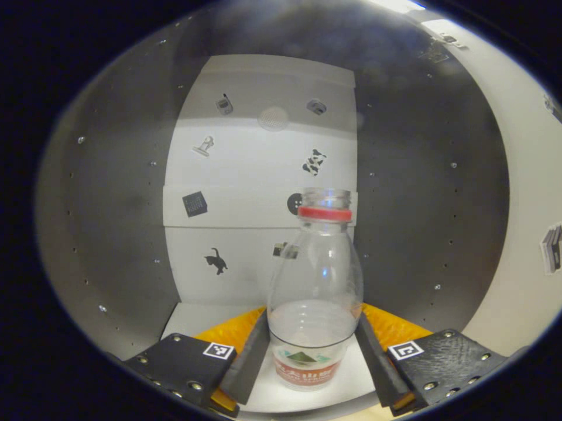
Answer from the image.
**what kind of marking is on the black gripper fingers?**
each one has a small black and white square marker on it.

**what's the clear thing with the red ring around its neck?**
a plastic bottle

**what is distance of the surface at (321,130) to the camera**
Roughly 32.6 cm from the viewpoint.

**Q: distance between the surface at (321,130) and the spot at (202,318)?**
My estimate is 45.2 cm.

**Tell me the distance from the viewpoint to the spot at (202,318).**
That's 25.3 cm.

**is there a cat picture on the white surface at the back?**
yes, there is

